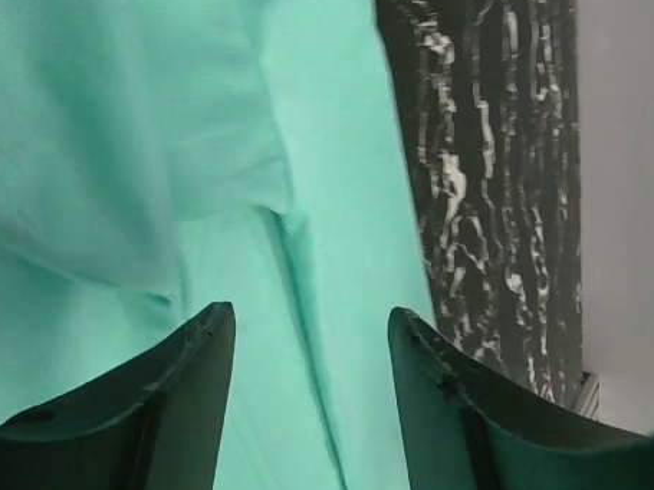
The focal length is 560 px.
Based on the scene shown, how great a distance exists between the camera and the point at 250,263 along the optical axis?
0.683 ft

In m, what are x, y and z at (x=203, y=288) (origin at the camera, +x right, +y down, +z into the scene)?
(-0.042, 0.015, 0.190)

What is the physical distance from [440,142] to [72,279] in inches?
9.06

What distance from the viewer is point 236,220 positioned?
0.201 m

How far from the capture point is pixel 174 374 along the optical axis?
0.094 m

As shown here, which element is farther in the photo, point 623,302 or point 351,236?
point 623,302

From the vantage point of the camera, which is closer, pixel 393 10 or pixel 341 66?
pixel 341 66

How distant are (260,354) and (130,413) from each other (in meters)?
0.142

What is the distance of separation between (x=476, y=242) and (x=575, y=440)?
0.321 metres

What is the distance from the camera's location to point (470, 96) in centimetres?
34.9

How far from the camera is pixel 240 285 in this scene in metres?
0.205

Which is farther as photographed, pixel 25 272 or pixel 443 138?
pixel 443 138

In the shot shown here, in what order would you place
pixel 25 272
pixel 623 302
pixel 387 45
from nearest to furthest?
1. pixel 25 272
2. pixel 387 45
3. pixel 623 302

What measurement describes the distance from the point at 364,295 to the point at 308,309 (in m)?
0.042

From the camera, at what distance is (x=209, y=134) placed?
184 millimetres

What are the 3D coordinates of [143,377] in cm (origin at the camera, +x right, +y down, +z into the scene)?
(-3.1, 2.2, 9.3)

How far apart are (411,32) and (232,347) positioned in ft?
0.687

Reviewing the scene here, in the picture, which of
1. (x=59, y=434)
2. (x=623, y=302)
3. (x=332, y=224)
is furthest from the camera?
(x=623, y=302)

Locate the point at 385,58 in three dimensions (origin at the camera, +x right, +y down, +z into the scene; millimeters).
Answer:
(28, -91, 272)

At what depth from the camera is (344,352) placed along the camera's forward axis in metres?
0.257

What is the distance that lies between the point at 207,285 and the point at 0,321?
0.067m

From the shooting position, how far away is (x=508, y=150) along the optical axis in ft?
1.331

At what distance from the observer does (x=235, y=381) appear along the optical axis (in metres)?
0.205
